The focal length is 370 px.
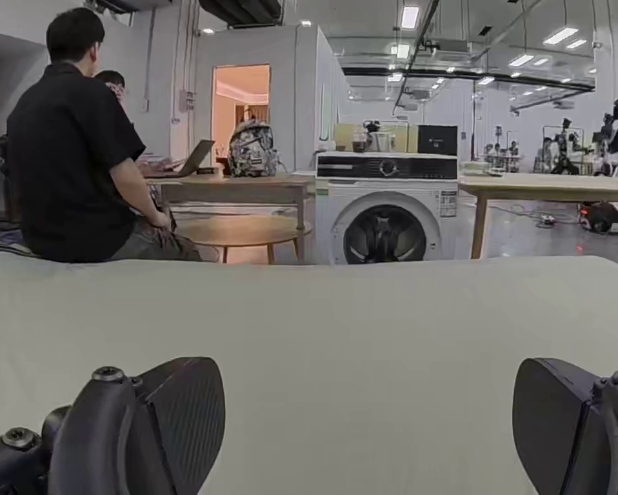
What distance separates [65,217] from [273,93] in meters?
5.805

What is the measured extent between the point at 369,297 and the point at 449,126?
761.3cm

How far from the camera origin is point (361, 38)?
7.663 meters

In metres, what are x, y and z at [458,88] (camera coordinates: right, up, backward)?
(3.295, 3.523, -7.131)

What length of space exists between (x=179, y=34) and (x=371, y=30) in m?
4.575

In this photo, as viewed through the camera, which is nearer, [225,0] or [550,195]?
[550,195]

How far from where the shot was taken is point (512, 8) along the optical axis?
262.13 inches

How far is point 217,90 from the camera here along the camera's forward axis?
21.203 ft

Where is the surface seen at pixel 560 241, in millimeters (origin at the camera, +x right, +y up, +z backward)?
(2577, -12, -3181)

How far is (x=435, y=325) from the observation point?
631 mm

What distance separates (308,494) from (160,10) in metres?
7.108

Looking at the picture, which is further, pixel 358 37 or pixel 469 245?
pixel 358 37

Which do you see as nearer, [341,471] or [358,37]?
[341,471]

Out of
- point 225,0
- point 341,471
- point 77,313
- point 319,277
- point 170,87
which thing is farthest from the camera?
point 170,87

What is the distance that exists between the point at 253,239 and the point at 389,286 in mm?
1047

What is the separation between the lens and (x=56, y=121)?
84.8cm

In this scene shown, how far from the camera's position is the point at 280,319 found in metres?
0.690

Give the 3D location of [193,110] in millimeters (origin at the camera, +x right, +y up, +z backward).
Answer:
(-2219, 2453, -6327)

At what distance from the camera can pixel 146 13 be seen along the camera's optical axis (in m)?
5.297

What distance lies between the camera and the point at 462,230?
4.762 ft

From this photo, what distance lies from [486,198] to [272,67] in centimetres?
568.6

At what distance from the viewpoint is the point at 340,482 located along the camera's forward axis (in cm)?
32.6

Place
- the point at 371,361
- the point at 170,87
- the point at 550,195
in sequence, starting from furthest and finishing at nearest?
the point at 170,87 > the point at 550,195 > the point at 371,361
